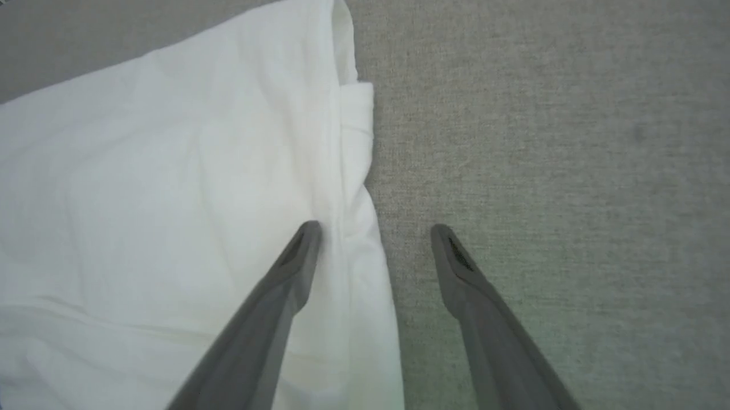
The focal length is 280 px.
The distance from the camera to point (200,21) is 164 millimeters.
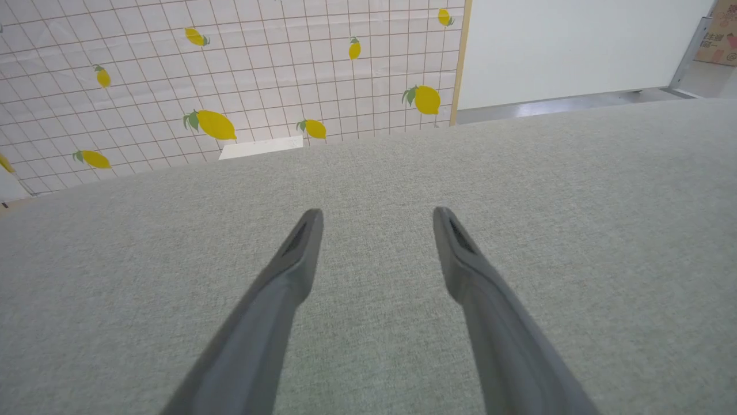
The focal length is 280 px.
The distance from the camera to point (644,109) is 366 millimeters.
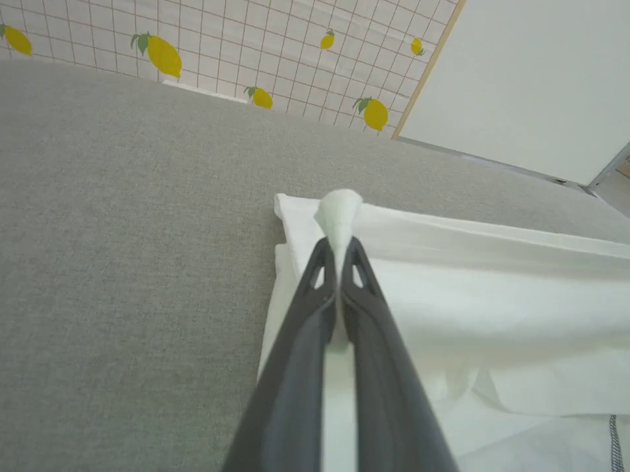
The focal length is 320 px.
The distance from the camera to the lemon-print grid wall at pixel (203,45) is 807 millimeters.
